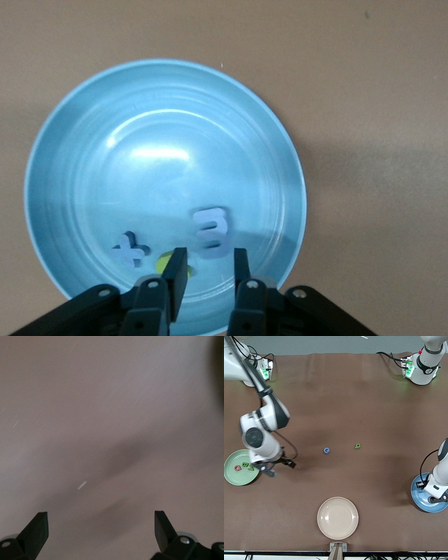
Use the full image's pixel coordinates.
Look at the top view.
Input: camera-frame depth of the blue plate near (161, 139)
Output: 20.6 cm
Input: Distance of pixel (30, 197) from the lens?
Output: 19.4 cm
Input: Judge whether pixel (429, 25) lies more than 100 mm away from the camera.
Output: Yes
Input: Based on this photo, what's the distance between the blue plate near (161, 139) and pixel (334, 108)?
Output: 13.2 cm
